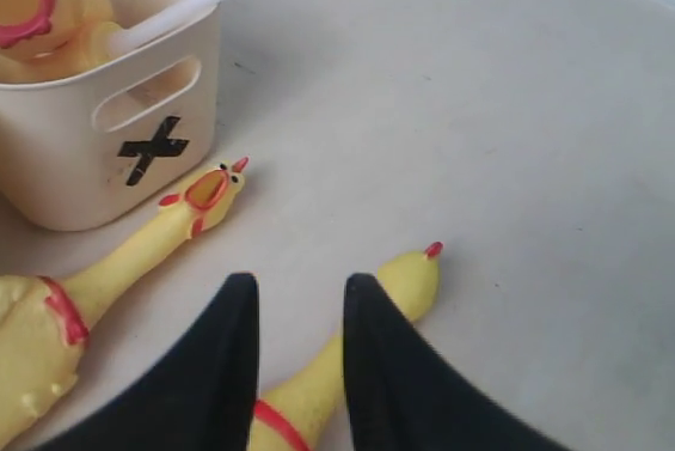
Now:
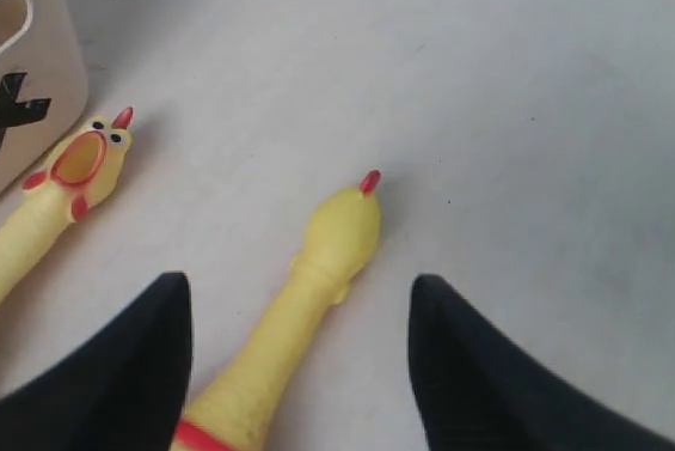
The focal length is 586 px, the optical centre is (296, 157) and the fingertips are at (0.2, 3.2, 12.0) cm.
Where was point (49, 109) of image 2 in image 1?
[185, 148]
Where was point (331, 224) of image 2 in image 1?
[398, 276]
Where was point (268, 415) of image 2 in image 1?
[325, 417]
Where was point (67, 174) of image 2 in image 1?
[195, 199]
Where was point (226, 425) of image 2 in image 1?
[295, 413]
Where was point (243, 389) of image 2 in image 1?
[309, 389]
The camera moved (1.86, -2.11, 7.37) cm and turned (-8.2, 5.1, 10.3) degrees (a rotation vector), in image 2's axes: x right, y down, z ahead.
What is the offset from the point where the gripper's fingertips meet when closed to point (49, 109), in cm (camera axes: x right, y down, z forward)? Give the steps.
In image 1: (185, 148)
Lens distortion: small
With the camera's turn undone = (185, 148) rotated by (8.2, -5.1, -10.3) degrees = (121, 88)
Disparity in x = 121 − 49 = 72 px
Pixels from centre = 121 − 296 = -175 px
Depth = (focal length × move right − pixels from centre × move ahead) ÷ disparity = (586 × 1.86 − (-175) × 7.37) ÷ 72 = (1089.96 − (-1289.75)) ÷ 72 = 2379.71 ÷ 72 = 33.1 cm
Right of the camera ≈ -13.8 cm
Down from the camera ≈ -2.7 cm
From the fingertips = (right, down, depth) − fingertips = (-13.8, -2.7, 33.1) − (0.2, 3.2, 12.0) = (-14.0, -5.9, 21.1) cm
Between the fingers? no
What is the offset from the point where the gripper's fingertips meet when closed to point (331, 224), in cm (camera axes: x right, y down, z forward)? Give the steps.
In image 1: (398, 276)
Lens distortion: small
With the camera's turn undone = (398, 276) rotated by (8.2, -5.1, -10.3) degrees = (355, 175)
Disparity in y = 175 − 224 = -49 px
Pixels from centre = 175 − 157 = 18 px
Depth = (focal length × move down − pixels from centre × move ahead) ÷ disparity = (586 × (-2.11) − 18 × 7.37) ÷ (-49) = (-1236.46 − 132.66) ÷ (-49) = -1369.12 ÷ (-49) = 27.9 cm
Right of the camera = (x − centre x) × depth ÷ focal length = (331 − 296) × 27.9 ÷ 586 = 1.7 cm
Down from the camera = (y − centre y) × depth ÷ focal length = (224 − 157) × 27.9 ÷ 586 = 3.2 cm
From the fingertips = (right, down, depth) − fingertips = (1.7, 3.2, 27.9) − (0.2, 3.2, 12.0) = (1.5, 0.0, 15.9) cm
Between the fingers? no
